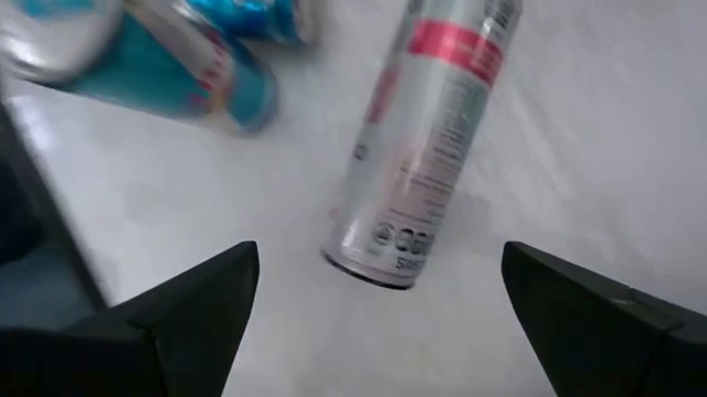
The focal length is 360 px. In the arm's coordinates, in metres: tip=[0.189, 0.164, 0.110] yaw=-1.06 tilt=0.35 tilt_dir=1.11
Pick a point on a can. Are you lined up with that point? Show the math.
Can: pixel (455, 32)
Where the gripper would land: (401, 226)
Offset right in the picture ≈ 0.023 m
Offset up in the picture ≈ 0.088 m
Picture right, in the arm's axes = (cos(yaw), sin(yaw)) = (cos(-1.06), sin(-1.06)) = (0.489, -0.872)
Picture up, in the arm's axes = (-sin(yaw), cos(yaw)) = (0.872, 0.489)
Move = offset right * picture right + offset up * picture up = 0.023 * (0.489, -0.872) + 0.088 * (0.872, 0.489) = (0.088, 0.023) m
New position = tip + move = (0.189, 0.164) + (0.088, 0.023) = (0.277, 0.187) m
Length of the move = sqrt(0.088^2 + 0.023^2) = 0.091 m
Lined up (within 0.02 m)? 0.091 >= 0.02, so no
